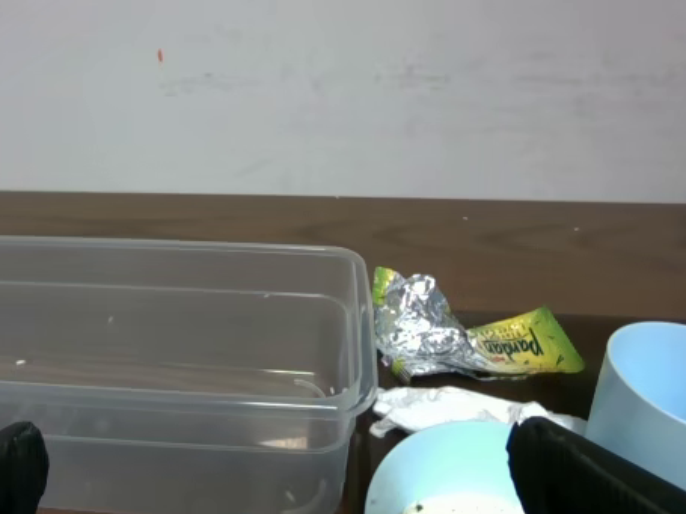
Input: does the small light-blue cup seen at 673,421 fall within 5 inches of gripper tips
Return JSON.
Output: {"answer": false}
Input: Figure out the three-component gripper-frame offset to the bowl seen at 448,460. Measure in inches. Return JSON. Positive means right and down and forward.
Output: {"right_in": 3.3, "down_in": 4.6, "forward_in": 4.1}
